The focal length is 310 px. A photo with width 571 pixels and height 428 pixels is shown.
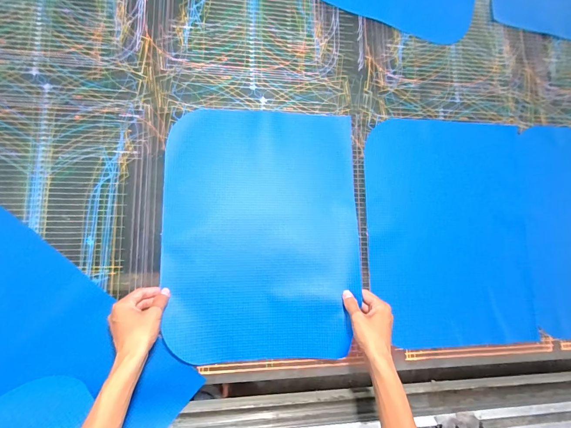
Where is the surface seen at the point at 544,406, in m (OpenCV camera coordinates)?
(0.508, 0.376, 0.610)

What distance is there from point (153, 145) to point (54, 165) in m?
0.174

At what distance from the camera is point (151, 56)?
2.015 feet

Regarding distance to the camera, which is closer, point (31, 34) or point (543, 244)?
point (31, 34)

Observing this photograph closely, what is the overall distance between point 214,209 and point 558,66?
2.926 ft

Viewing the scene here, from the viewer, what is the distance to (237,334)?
0.569m

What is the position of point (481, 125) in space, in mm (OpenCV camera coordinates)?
(456, -207, 722)

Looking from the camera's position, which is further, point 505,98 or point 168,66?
point 505,98

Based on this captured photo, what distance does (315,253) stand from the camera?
1.994ft

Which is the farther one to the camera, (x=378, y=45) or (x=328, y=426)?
(x=378, y=45)

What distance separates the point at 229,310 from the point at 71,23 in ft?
2.063

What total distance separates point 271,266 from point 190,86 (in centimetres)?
38.8

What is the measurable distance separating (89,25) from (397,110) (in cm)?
64.8

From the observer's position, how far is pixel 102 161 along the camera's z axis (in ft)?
1.879

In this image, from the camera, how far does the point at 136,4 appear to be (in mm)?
622

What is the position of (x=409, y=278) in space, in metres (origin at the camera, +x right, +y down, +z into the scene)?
(0.275, 0.144, 0.691)

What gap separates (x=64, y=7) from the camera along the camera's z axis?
602 mm

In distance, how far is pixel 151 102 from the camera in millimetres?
601

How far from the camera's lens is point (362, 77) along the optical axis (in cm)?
67.7

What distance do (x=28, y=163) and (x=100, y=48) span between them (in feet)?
0.838

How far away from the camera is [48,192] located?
555 mm
